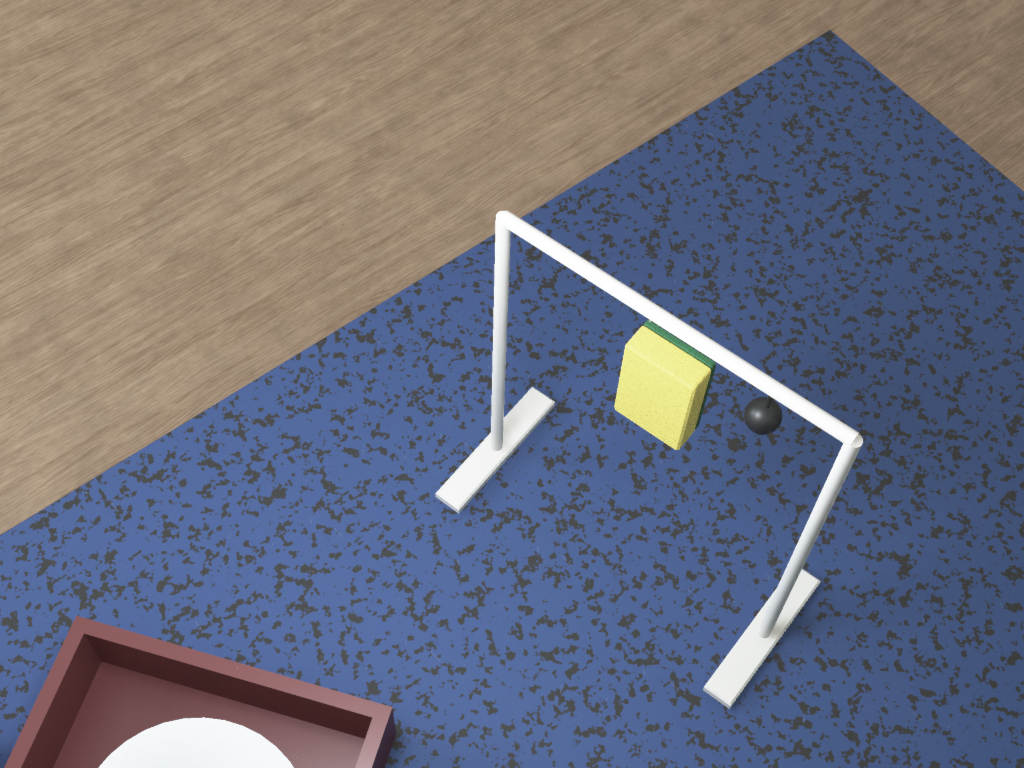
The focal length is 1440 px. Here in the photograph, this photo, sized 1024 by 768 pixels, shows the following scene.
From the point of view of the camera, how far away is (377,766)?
126.5cm

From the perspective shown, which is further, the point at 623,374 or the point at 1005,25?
the point at 1005,25

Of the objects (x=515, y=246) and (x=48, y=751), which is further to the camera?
(x=515, y=246)

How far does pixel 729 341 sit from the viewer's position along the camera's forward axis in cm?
155.8

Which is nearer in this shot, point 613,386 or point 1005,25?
point 613,386

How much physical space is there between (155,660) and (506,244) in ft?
1.637

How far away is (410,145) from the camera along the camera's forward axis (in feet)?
8.342

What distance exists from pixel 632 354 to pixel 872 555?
0.463m

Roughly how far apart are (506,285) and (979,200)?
0.718 m

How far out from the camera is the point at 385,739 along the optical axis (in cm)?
127.1

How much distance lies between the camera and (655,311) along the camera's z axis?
1095mm

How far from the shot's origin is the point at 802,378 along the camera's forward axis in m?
1.536

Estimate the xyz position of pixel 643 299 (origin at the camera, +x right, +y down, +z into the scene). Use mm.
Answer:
(101, -65, 1100)

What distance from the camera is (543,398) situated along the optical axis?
4.926ft

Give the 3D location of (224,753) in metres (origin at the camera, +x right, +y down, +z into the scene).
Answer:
(-0.248, 0.319, 1.241)

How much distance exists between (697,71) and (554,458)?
137.3 centimetres

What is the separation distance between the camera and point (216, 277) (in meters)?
2.387
